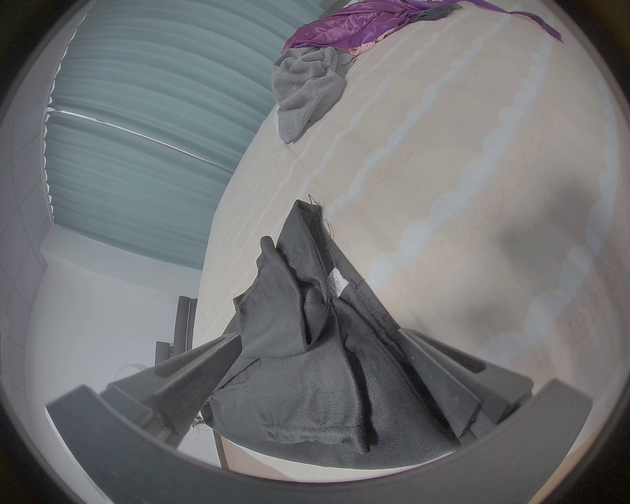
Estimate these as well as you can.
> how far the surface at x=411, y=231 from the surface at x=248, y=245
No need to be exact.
0.29 meters.
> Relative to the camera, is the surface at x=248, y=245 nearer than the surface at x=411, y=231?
No.
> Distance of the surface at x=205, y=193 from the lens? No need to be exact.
1.48 meters.
